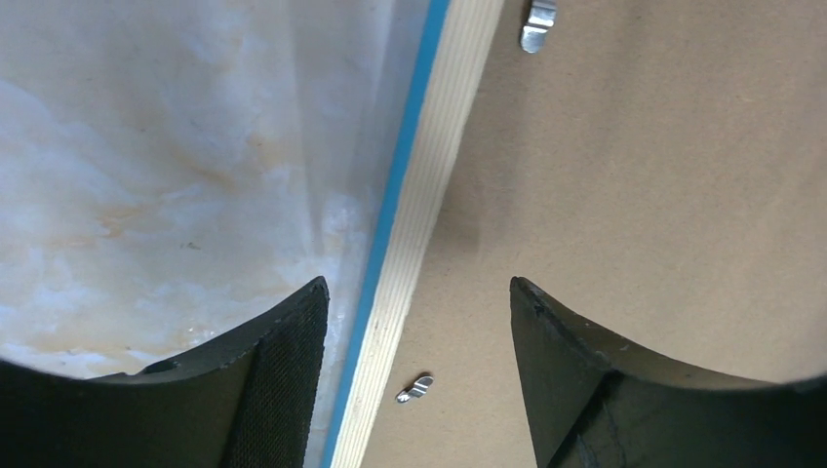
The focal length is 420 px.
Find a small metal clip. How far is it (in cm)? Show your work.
Pixel: (417, 389)
Edge pixels: (400, 403), (432, 376)
Size in the image = √((432 - 400)² + (403 - 376)²) = 42 px
Real size ≈ 2.1 cm
Depth = focal length · real size / size in the image = 420 · 2.1 / 42 = 21.0 cm
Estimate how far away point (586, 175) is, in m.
0.17
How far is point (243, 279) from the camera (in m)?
0.16
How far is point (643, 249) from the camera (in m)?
0.19
